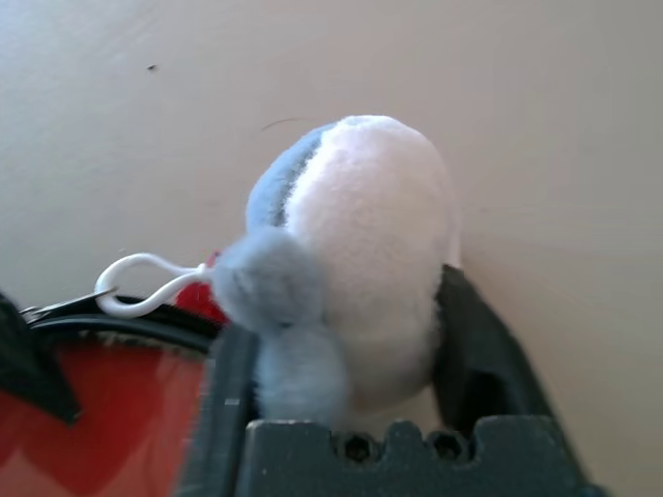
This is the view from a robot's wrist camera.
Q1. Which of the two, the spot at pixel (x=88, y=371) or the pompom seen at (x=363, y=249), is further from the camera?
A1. the spot at pixel (x=88, y=371)

